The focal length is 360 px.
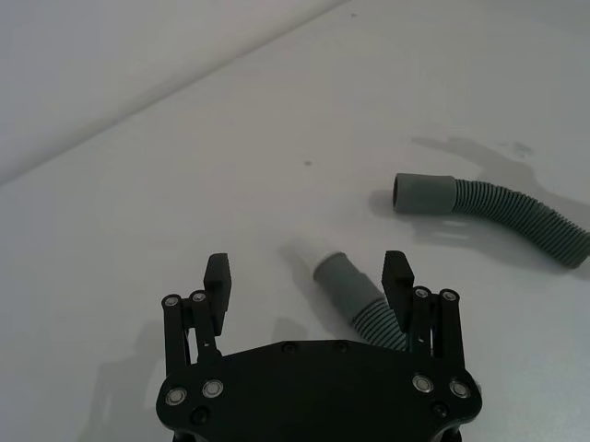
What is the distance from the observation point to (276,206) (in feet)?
0.944

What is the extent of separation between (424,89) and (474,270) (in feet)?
0.678

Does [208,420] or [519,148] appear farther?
[519,148]

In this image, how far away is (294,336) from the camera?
0.744 feet

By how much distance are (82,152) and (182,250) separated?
0.522 ft

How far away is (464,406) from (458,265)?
17.3 cm

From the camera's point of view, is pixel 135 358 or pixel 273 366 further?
pixel 135 358

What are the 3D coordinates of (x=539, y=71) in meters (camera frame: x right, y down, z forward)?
(0.255, -0.157, 0.373)

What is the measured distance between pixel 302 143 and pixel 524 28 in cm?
32.8

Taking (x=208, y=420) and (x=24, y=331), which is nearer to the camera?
(x=208, y=420)

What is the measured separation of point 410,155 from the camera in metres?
0.311

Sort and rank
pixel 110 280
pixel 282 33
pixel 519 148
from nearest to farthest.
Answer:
pixel 110 280
pixel 519 148
pixel 282 33

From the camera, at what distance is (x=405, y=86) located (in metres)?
0.370

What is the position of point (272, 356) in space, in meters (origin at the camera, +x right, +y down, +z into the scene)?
(-0.006, 0.039, 0.104)

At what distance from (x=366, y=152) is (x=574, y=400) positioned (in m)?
0.218

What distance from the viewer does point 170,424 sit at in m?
0.088

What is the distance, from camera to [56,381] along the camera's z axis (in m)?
0.215

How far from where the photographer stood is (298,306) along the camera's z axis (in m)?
0.238

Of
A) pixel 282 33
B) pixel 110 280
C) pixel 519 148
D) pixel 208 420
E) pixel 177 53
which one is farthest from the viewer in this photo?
pixel 282 33

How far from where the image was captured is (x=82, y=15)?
0.291 meters

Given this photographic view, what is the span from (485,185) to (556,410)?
5.59 inches

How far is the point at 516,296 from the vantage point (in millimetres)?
232

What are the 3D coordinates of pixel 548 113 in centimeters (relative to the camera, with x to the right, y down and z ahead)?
(23.5, -10.1, 33.2)
